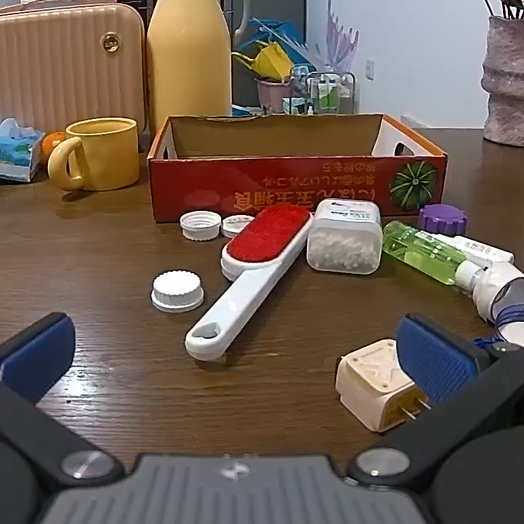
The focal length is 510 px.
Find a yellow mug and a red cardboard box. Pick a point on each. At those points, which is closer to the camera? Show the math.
Yellow mug: pixel (102, 146), depth ≈ 61.6 cm
Red cardboard box: pixel (218, 164), depth ≈ 51.5 cm
Compare the depths: 51.5 < 61.6
Closer: red cardboard box
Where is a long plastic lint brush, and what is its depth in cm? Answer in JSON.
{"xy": [259, 255], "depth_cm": 40.8}
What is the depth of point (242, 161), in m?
0.516
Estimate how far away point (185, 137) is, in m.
0.734
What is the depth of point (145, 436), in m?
0.260
